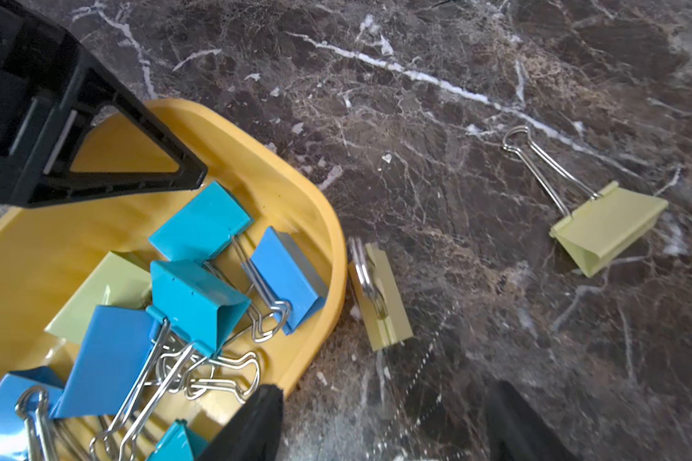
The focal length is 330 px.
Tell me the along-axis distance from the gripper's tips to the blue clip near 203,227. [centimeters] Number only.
11.2
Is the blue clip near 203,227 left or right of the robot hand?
left
